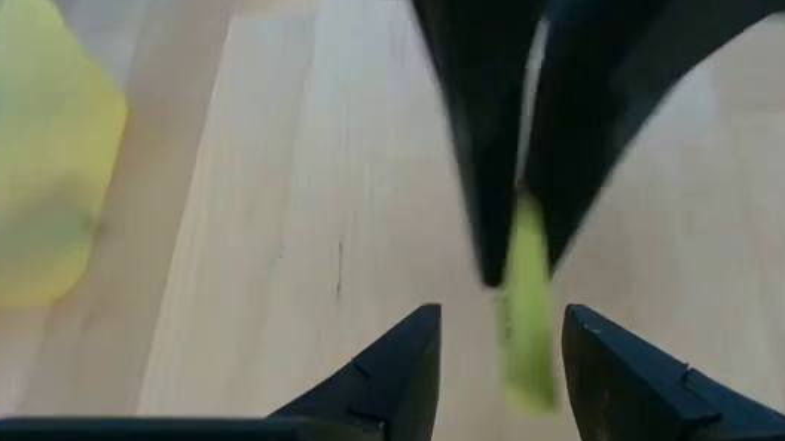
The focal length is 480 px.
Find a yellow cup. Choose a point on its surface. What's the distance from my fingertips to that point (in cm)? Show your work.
Where the fingertips would meet: pixel (507, 330), depth ≈ 11.0 cm
Yellow cup: pixel (52, 101), depth ≈ 19.3 cm
Forward = object depth - fingertip depth = 19.3 - 11.0 = 8.3 cm
Right of the fingertips ≈ -17.6 cm
Down from the fingertips ≈ -7.8 cm
Distance = √(forward² + right² + down²) = √(8.3² + (-17.6)² + (-7.8)²) = 21.0 cm
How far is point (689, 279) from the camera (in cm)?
18.6
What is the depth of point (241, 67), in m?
0.244
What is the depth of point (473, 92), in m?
0.094
